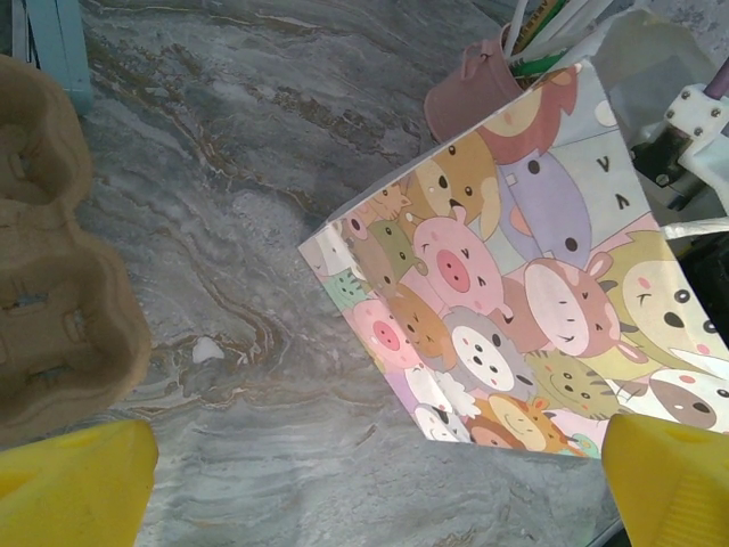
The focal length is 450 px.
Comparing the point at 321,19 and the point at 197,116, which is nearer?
the point at 197,116

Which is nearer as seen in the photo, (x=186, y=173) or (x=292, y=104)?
(x=186, y=173)

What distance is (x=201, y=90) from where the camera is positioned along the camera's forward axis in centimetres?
36.6

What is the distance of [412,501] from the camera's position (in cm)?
38.0

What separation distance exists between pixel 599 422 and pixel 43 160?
0.35m

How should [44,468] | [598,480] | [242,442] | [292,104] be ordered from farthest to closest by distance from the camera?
[598,480], [292,104], [242,442], [44,468]

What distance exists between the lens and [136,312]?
259 mm

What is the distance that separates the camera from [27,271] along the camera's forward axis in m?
0.24

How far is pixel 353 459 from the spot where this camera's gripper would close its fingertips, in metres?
0.29

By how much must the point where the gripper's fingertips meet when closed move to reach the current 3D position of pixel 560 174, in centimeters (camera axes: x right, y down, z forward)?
(7.7, -7.6, 9.0)

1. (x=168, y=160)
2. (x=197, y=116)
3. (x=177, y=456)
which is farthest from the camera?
(x=197, y=116)

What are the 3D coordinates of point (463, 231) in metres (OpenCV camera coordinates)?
(0.050, -0.023, 0.239)

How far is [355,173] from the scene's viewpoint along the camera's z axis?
0.43 meters

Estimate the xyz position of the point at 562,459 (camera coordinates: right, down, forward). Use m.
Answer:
(0.213, 0.206, 0.493)

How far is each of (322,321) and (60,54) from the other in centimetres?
25.6

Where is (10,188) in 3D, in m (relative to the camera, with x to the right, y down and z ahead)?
(-0.223, -0.053, 0.275)

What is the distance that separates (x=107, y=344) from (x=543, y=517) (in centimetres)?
44.2

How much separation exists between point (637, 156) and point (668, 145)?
1.4 centimetres

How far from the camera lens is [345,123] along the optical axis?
0.44 meters

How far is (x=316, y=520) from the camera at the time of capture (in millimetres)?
331

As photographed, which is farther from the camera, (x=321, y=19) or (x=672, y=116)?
(x=321, y=19)

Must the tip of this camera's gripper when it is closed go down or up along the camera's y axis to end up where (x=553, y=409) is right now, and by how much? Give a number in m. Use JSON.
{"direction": "down", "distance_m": 0.043}

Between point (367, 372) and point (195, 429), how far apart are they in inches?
5.72

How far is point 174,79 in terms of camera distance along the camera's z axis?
35.5cm

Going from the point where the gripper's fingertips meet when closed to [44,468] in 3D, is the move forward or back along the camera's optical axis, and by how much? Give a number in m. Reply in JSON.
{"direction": "back", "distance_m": 0.023}

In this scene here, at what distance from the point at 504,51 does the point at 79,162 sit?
38.6 centimetres

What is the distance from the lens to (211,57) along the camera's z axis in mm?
379
